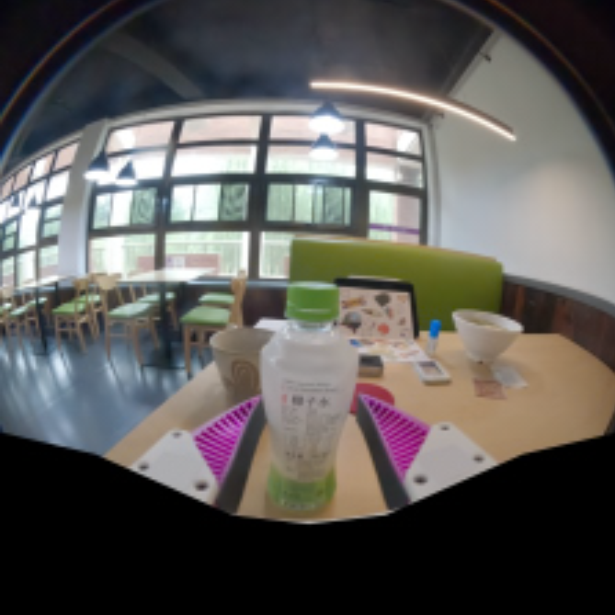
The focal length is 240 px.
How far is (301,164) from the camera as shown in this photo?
2817 mm

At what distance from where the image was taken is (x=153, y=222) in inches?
108.48

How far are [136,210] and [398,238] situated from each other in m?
3.80

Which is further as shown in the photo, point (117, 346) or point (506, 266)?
point (117, 346)

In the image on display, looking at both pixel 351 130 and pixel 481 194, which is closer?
pixel 481 194

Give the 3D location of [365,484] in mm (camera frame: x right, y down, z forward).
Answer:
(57, 175, 186)

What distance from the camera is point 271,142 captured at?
271.4cm

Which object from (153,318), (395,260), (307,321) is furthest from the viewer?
(153,318)

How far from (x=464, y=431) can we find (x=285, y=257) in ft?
10.02

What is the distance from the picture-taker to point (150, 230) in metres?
2.78

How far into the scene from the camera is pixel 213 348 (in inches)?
12.53

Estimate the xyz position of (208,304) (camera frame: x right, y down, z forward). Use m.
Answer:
(-1.041, -0.028, 2.387)

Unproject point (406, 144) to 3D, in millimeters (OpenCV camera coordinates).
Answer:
(1459, -2395, 2725)

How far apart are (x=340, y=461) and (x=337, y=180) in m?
3.22

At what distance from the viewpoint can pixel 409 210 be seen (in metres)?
2.92

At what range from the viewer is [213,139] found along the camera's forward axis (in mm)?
2626

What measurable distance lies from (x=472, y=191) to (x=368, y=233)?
150.8 centimetres

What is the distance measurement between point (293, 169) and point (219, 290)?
6.086 feet

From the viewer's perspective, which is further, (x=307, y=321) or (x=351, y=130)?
(x=351, y=130)

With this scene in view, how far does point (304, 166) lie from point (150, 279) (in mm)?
2369

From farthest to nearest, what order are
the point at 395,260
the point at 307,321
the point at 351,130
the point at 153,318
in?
the point at 351,130, the point at 153,318, the point at 395,260, the point at 307,321

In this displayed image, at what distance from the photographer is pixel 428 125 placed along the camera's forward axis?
2.33 meters

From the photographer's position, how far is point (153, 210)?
2.71 m
